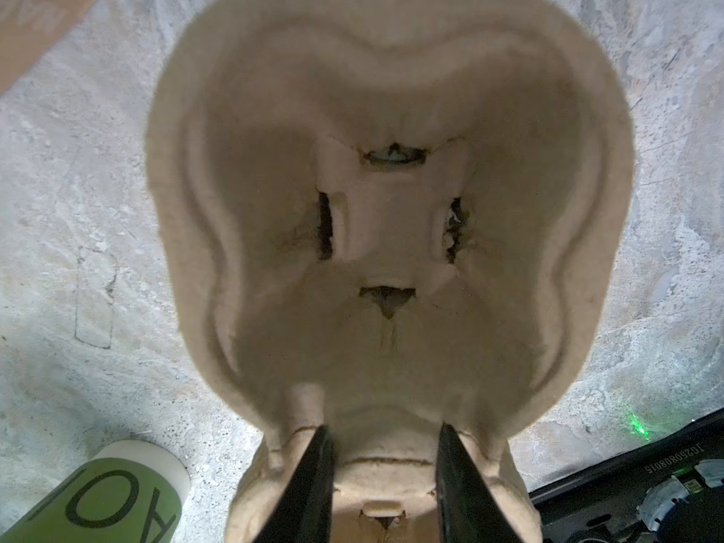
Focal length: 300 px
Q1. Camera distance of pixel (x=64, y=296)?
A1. Approx. 17.0 cm

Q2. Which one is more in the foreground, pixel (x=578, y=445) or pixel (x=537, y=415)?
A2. Pixel (x=537, y=415)

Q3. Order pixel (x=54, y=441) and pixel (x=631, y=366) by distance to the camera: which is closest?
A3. Pixel (x=631, y=366)

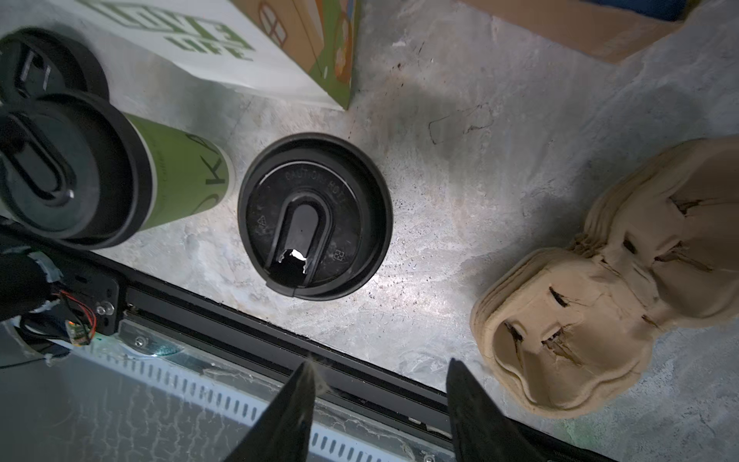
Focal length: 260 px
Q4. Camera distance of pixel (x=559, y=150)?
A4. Approx. 22.7 cm

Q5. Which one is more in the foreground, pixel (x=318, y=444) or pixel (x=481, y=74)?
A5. Pixel (x=481, y=74)

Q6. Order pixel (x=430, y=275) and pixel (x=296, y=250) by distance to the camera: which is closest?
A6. Pixel (x=296, y=250)

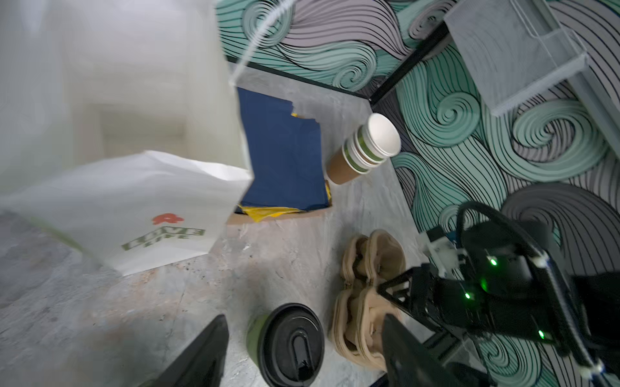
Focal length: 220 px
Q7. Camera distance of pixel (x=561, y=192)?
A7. Approx. 48.5 cm

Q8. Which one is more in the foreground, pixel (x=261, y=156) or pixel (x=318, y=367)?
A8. Pixel (x=318, y=367)

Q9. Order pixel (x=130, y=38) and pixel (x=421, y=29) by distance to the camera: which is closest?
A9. Pixel (x=130, y=38)

